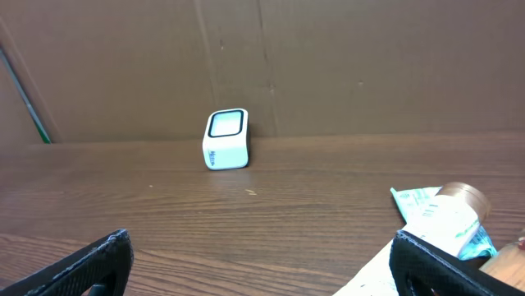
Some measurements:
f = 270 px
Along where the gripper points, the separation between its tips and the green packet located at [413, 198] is 222 millimetres.
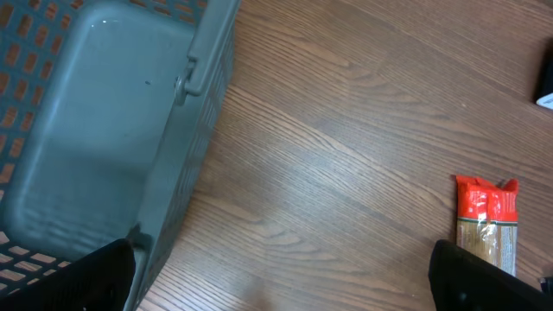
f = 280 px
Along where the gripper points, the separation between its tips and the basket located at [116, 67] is 357 millimetres.
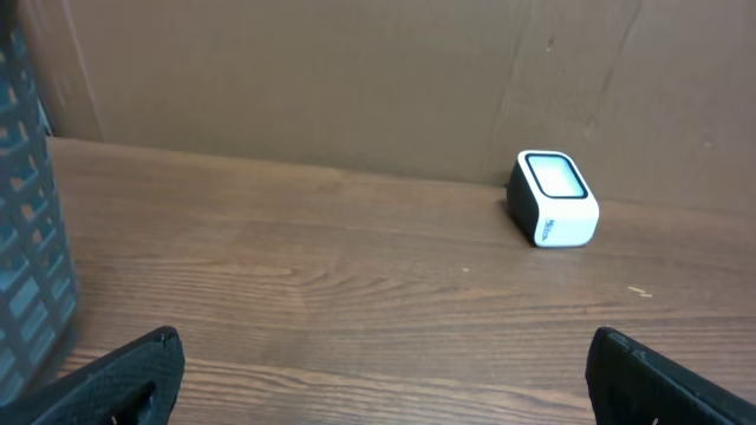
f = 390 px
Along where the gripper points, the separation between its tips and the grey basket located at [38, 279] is 133 millimetres.
